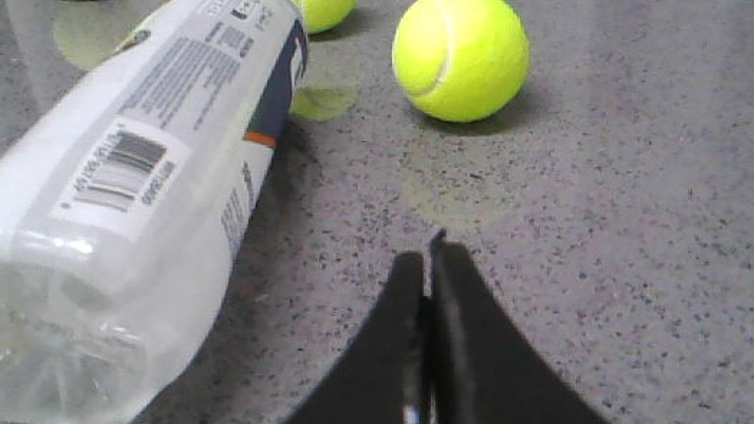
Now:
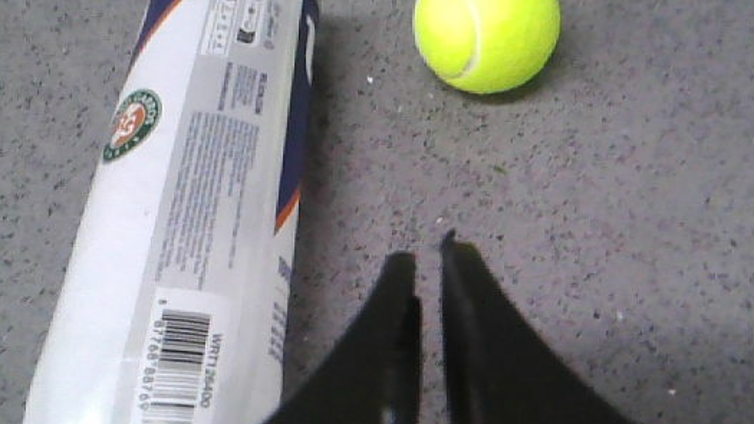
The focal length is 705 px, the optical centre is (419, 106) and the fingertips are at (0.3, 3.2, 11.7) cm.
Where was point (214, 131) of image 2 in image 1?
[198, 50]
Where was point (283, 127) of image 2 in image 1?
[264, 79]
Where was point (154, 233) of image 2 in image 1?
[124, 89]
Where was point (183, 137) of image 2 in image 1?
[167, 47]
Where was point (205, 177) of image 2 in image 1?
[184, 70]
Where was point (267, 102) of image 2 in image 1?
[252, 55]
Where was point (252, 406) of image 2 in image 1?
[195, 241]
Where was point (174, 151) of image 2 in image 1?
[157, 53]
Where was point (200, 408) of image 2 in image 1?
[140, 203]
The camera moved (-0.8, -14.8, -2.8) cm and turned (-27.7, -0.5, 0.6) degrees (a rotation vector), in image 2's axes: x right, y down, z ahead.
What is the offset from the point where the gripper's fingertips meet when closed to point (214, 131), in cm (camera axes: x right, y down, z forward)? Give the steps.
Match in image 1: (198, 50)
Lens distortion: small
With the camera's turn undone = (198, 50) rotated by (27.7, 0.5, -0.6) degrees = (164, -335)
Shift in y = -335 - 131 = -466 px
Pixels from centre = -335 - 106 = -441 px
Depth = (focal length * move down - pixels from centre * move ahead) / shift = (705 * (-14.8) - (-441) * (-2.8)) / (-466) = (-10434 - 1234.8) / (-466) = -11668.8 / (-466) = 25.0 cm
Right of the camera = (x - centre x) * depth / focal length = (214 - 419) * 25.0 / 705 = -7.3 cm
Down from the camera = (y - centre y) * depth / focal length = (131 - 106) * 25.0 / 705 = 0.9 cm
From the fingertips = (right, down, depth) - fingertips = (-7.3, 0.9, 25.0) - (0.3, 3.2, 11.7) = (-7.6, -2.3, 13.3) cm
Between the fingers? no
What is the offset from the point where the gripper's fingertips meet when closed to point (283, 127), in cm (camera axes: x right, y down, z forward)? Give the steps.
Match in image 1: (264, 79)
Lens distortion: small
With the camera's turn undone = (264, 79) rotated by (27.7, 0.5, -0.6) degrees = (245, -297)
Shift in y = -297 - 127 = -424 px
Pixels from centre = -297 - 106 = -403 px
Depth = (focal length * move down - pixels from centre * move ahead) / shift = (705 * (-14.8) - (-403) * (-2.8)) / (-424) = (-10434 - 1128.4) / (-424) = -11562.4 / (-424) = 27.3 cm
Right of the camera = (x - centre x) * depth / focal length = (283 - 419) * 27.3 / 705 = -5.3 cm
Down from the camera = (y - centre y) * depth / focal length = (127 - 106) * 27.3 / 705 = 0.8 cm
From the fingertips = (right, down, depth) - fingertips = (-5.3, 0.8, 27.3) - (0.3, 3.2, 11.7) = (-5.6, -2.4, 15.6) cm
Between the fingers? no
